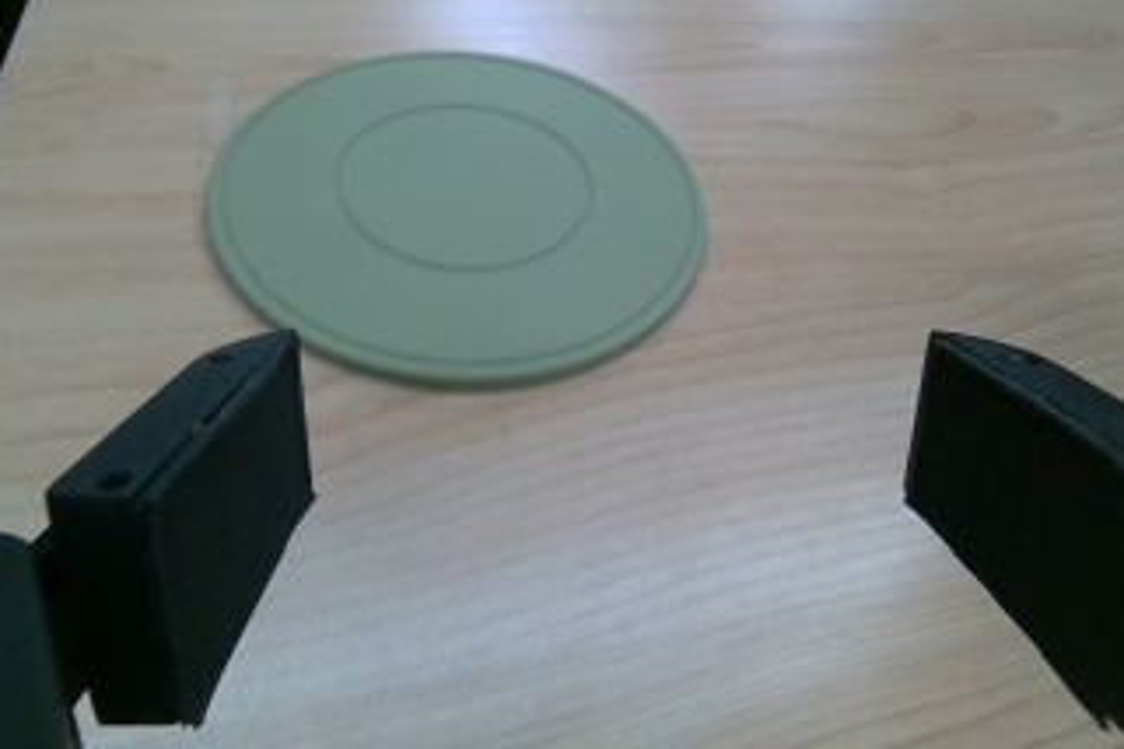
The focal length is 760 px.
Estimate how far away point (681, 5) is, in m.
0.356
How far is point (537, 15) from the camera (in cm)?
33.4
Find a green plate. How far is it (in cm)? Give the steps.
Pixel: (456, 215)
Endpoints: (208, 218), (702, 218)
Size in the image = 702 - 208 = 494 px
True size ~ 15.4 cm
Distance = focal length * true size / size in the image = 760 * 15.4 / 494 = 23.7 cm
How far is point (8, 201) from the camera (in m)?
0.226
